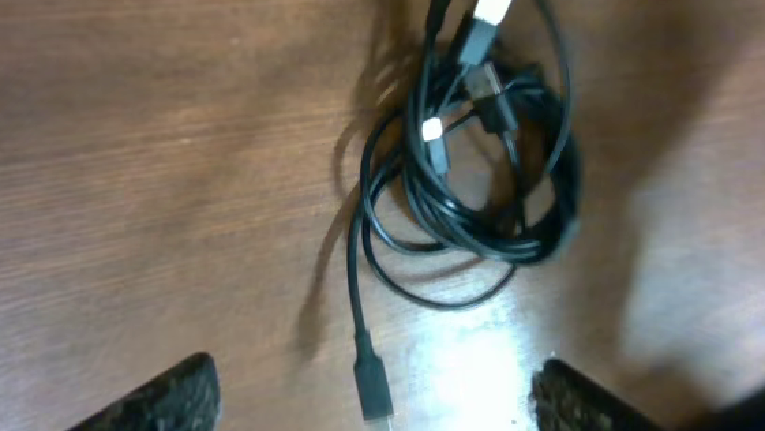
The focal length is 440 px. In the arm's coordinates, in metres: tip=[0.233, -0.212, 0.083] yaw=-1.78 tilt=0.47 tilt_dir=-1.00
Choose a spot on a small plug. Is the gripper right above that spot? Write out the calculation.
Small plug: pixel (372, 383)
Spot straight below the gripper: (305, 274)
Error right in the image ≈ 0.030 m
Error up in the image ≈ -0.053 m
Image right, in the arm's axes = (cos(yaw), sin(yaw)) = (cos(-1.78), sin(-1.78)) = (-0.208, -0.978)
Image up, in the arm's axes = (-sin(yaw), cos(yaw)) = (0.978, -0.208)
Move = error right × image right + error up × image up = 0.030 × (-0.208, -0.978) + (-0.053) × (0.978, -0.208) = (-0.058, -0.018) m
New position = tip + move = (0.233, -0.212) + (-0.058, -0.018) = (0.175, -0.230) m
Length of the move = √((-0.058)² + (-0.018)²) = 0.061 m
Lined up (within 0.02 m)? 0.061 ≥ 0.02, so no
